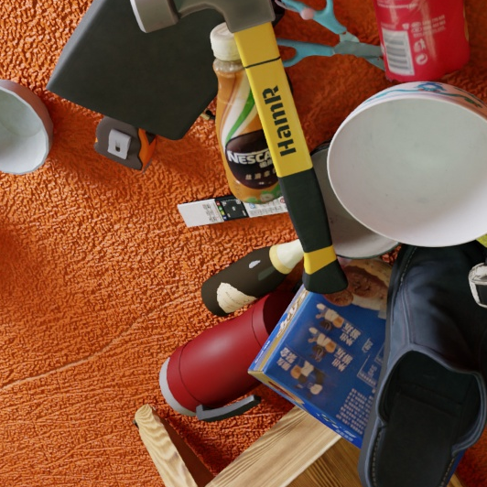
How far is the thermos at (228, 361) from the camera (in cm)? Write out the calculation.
Edges: (159, 374), (292, 297)
Real size across the view ≈ 16.9 cm
Apparent size = sqrt((292 - 159)^2 + (374 - 297)^2) = 154 px
Focal length ≈ 840 px
Distance from the camera = focal length * real size / apparent size = 840 * 16.9 / 154 = 92.2 cm
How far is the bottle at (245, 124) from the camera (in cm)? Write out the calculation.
Edges: (212, 29), (263, 203)
Real size across the view ≈ 15.7 cm
Apparent size = sqrt((263 - 212)^2 + (203 - 29)^2) = 181 px
Distance from the camera = focal length * real size / apparent size = 840 * 15.7 / 181 = 72.9 cm
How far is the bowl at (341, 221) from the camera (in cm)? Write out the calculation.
Edges: (312, 153), (383, 254)
Real size across the view ≈ 11.2 cm
Apparent size = sqrt((383 - 312)^2 + (254 - 153)^2) = 123 px
Distance from the camera = focal length * real size / apparent size = 840 * 11.2 / 123 = 76.5 cm
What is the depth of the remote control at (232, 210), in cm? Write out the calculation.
Edges: (181, 215), (283, 200)
Real size across the view ≈ 10.5 cm
Apparent size = sqrt((283 - 181)^2 + (215 - 200)^2) = 103 px
Distance from the camera = focal length * real size / apparent size = 840 * 10.5 / 103 = 85.6 cm
